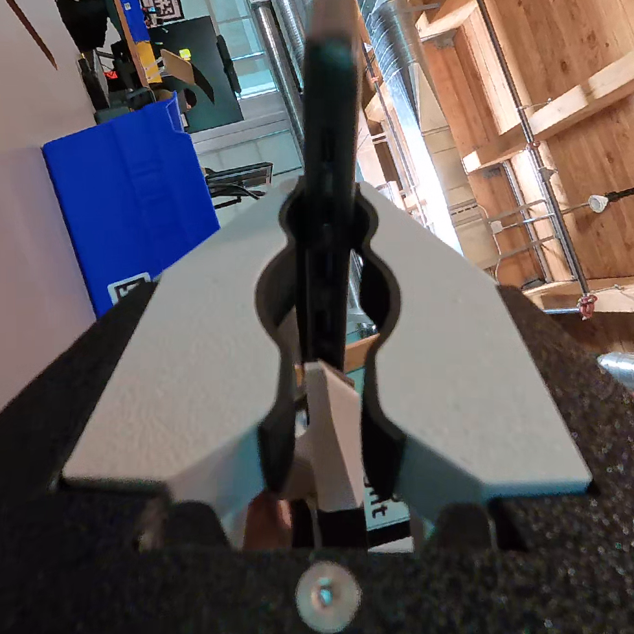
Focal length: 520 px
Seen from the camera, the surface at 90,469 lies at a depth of 70 millimetres.
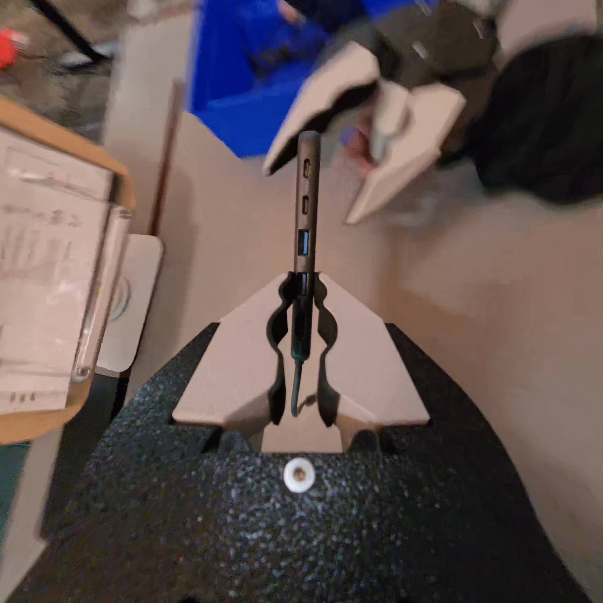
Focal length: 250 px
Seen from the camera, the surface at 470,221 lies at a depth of 296 millimetres.
